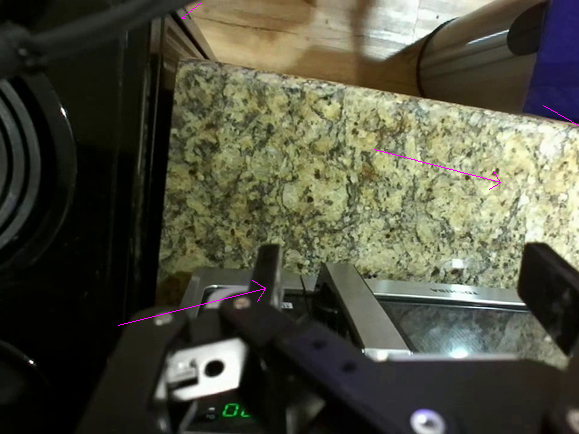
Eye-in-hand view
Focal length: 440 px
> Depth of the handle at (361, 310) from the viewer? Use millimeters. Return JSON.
{"estimate_mm": 268}
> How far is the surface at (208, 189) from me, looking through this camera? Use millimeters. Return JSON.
{"estimate_mm": 436}
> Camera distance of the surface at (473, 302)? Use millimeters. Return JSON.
{"estimate_mm": 408}
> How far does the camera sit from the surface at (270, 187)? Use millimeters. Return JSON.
{"estimate_mm": 441}
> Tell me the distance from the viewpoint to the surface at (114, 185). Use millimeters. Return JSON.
{"estimate_mm": 370}
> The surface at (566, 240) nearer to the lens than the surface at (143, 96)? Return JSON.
{"estimate": false}
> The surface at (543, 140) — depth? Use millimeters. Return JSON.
{"estimate_mm": 455}
